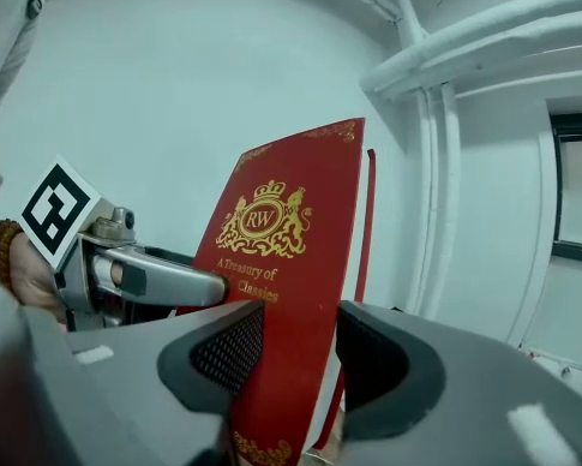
[request] Would you say the red book @ column 281, row 236 sits under 0.053 m away from the camera?
[A] Yes
[B] No
[reply] B
[request] What is the depth value of pixel column 297, row 189?
[A] 0.133 m
[B] 0.073 m
[reply] A
[request] How far from the camera would you say pixel column 431, row 234 is?
[A] 1.117 m
[B] 0.593 m
[C] 0.315 m
[D] 2.104 m
[reply] A
[request] Pixel column 397, row 273 is how far from the camera?
[A] 0.783 m
[B] 1.583 m
[C] 6.473 m
[D] 3.201 m
[reply] B
